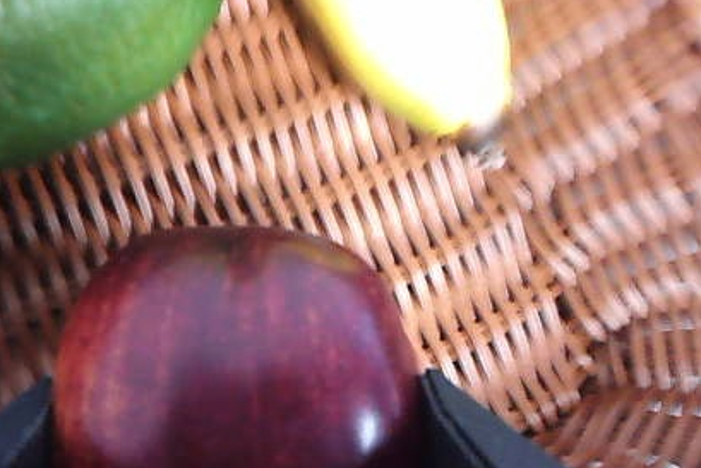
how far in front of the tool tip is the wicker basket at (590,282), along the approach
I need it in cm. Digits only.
6.2
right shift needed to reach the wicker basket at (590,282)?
Yes
